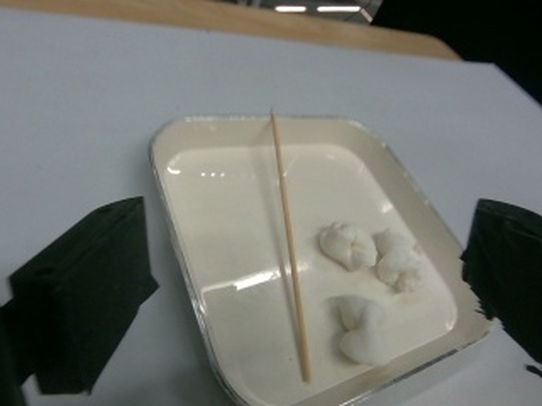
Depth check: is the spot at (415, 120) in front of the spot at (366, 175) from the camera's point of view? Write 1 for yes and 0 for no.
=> 0
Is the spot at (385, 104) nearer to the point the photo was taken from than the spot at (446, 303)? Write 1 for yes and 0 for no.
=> 0
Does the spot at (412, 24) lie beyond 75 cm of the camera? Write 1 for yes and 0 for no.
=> 1
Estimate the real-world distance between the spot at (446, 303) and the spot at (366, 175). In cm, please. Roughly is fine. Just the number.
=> 9
